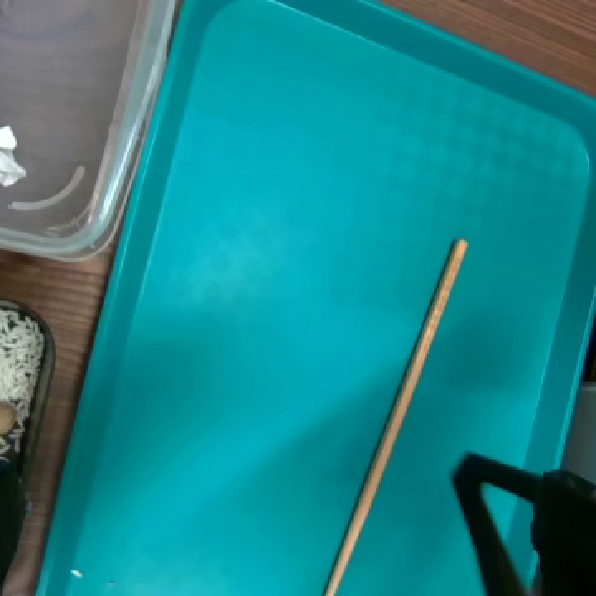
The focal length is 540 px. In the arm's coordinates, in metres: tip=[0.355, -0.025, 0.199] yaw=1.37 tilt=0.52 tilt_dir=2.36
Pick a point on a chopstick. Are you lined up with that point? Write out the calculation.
Chopstick: pixel (456, 255)
Spot straight below the gripper: (165, 350)
Error right in the picture ~ 0.179 m
Error up in the picture ~ 0.055 m
Picture right, in the arm's axes = (cos(yaw), sin(yaw)) = (cos(1.37), sin(1.37)) = (0.199, 0.980)
Picture up, in the arm's axes = (-sin(yaw), cos(yaw)) = (-0.980, 0.199)
Move = error right * picture right + error up * picture up = 0.179 * (0.199, 0.980) + 0.055 * (-0.980, 0.199) = (-0.018, 0.186) m
Target = tip + move = (0.355, -0.025) + (-0.018, 0.186) = (0.337, 0.161) m
Length of the move = sqrt((-0.018)**2 + 0.186**2) = 0.187 m
Lined up (within 0.02 m)? 0.187 >= 0.02, so no
